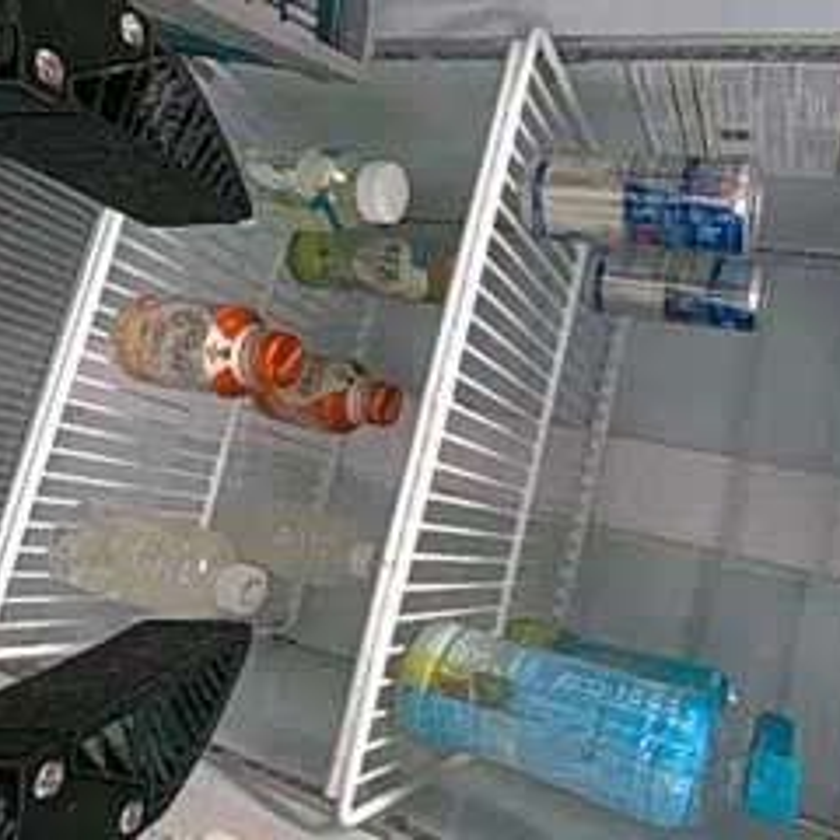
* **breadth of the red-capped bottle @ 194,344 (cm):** 5.7
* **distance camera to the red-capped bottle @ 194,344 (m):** 0.506
